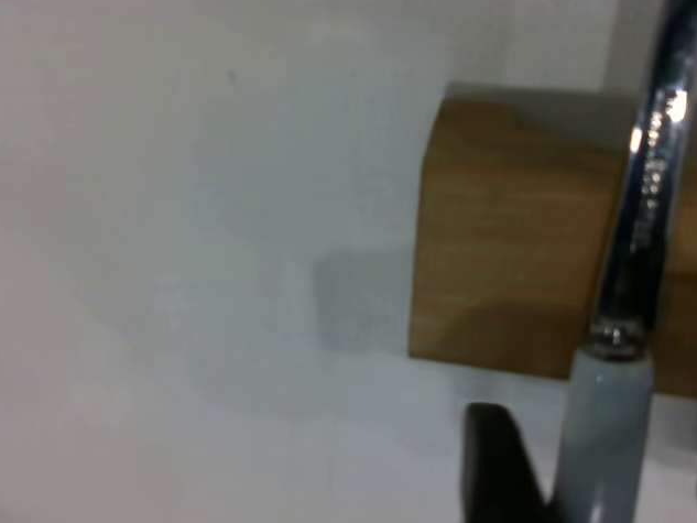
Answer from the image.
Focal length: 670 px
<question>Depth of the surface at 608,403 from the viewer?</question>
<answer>10 centimetres</answer>
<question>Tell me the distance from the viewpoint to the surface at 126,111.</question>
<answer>13 centimetres</answer>
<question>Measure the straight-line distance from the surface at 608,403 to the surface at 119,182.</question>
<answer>10 centimetres</answer>
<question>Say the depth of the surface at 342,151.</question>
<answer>12 centimetres</answer>
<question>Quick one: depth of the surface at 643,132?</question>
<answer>9 centimetres</answer>
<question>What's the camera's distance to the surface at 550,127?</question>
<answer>11 centimetres</answer>
